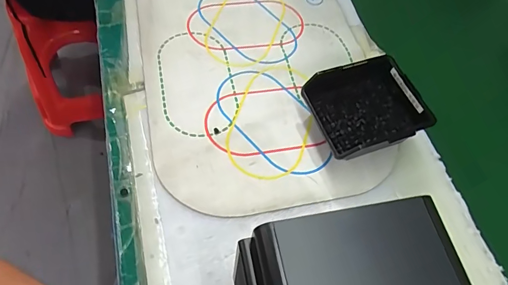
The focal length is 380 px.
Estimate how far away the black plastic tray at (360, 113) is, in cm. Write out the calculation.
Edges: (319, 128), (412, 82)
Physical size ≈ 13.7 cm
Size in pixels = √((412 − 319)² + (128 − 82)²) = 104 px
Distance from the camera = focal length × physical size ÷ size in pixels = 380 × 13.7 ÷ 104 = 50.1 cm
